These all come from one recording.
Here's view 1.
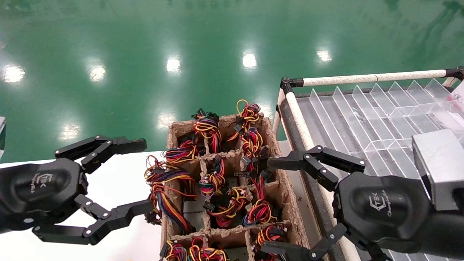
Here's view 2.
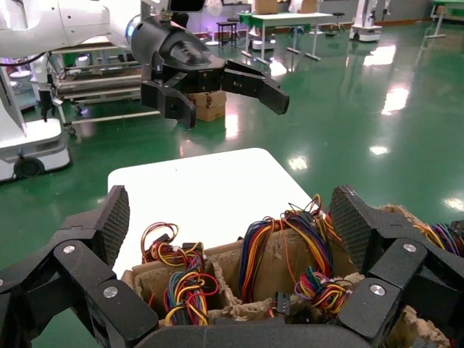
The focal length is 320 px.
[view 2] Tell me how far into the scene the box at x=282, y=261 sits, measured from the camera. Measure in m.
0.41 meters
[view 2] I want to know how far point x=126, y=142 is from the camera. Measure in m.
2.49 meters
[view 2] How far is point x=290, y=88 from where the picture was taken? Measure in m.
3.50 meters
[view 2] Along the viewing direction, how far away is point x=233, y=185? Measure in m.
0.94 meters
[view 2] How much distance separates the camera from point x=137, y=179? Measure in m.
0.96 meters
